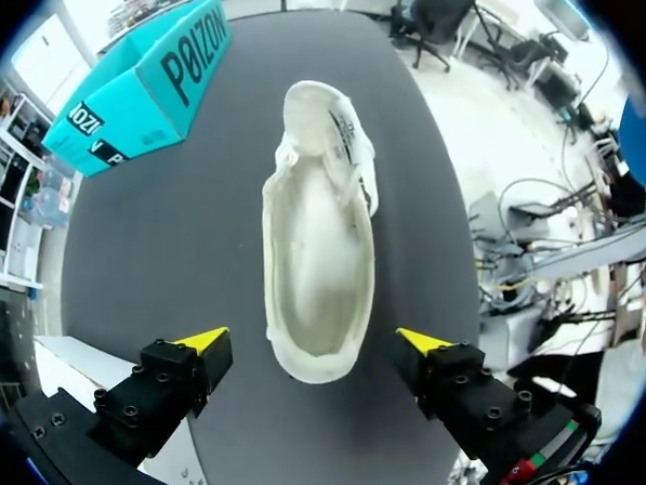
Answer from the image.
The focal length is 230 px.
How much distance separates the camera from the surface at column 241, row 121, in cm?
It's roughly 28.8 cm from the lens.
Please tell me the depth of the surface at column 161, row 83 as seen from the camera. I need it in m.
0.189 m, roughly.
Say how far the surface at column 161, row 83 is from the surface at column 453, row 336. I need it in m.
Roughly 0.485 m in a straight line.
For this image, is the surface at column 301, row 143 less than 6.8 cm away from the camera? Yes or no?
No
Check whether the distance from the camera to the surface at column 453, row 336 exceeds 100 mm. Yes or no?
Yes
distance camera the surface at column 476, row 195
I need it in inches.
About 43.6 in.
